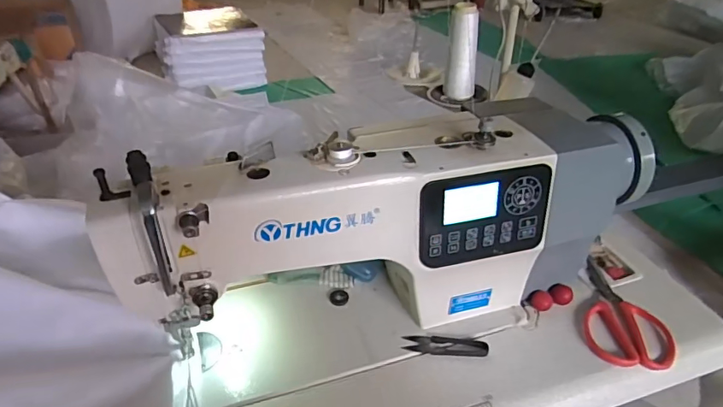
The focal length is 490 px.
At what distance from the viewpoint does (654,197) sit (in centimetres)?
175.7

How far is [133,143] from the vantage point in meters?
1.365

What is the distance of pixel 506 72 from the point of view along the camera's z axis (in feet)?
2.815

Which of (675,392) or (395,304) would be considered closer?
(395,304)

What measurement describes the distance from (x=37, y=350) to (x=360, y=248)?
386 mm

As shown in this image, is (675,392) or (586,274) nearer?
(586,274)

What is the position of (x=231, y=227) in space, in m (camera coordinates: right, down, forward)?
(-0.120, 0.022, 0.448)

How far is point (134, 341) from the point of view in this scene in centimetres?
57.1

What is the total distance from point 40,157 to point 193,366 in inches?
78.67

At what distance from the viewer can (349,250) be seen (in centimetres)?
50.4

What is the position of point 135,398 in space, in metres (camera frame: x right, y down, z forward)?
(-0.237, 0.204, 0.511)

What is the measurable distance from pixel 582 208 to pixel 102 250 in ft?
1.739

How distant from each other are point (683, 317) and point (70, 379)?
2.480 feet

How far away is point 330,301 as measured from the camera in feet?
2.115

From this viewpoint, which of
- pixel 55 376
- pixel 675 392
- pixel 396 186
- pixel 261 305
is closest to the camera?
pixel 396 186

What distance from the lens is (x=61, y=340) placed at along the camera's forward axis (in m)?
0.563

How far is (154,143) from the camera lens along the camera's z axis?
1362mm

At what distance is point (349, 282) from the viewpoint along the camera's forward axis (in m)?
0.667

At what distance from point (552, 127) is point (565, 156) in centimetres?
4.0

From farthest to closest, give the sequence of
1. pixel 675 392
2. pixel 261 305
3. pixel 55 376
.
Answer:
pixel 675 392, pixel 261 305, pixel 55 376

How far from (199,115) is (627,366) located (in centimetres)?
121.5

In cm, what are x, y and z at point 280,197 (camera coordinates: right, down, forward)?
(-7.5, -0.5, 45.1)
